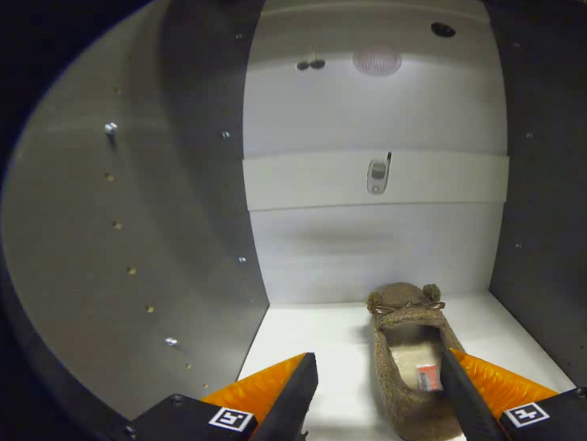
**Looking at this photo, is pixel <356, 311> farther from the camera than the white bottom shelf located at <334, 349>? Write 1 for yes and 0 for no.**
1

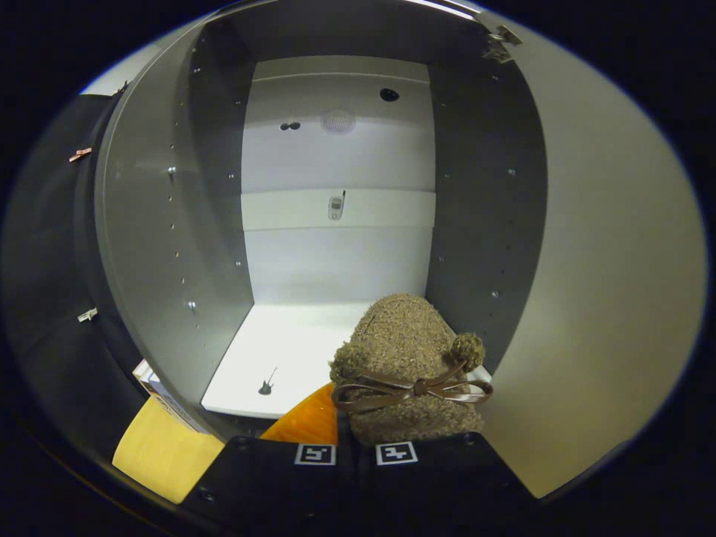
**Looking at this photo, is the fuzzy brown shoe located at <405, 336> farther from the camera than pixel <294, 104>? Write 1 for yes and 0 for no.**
0

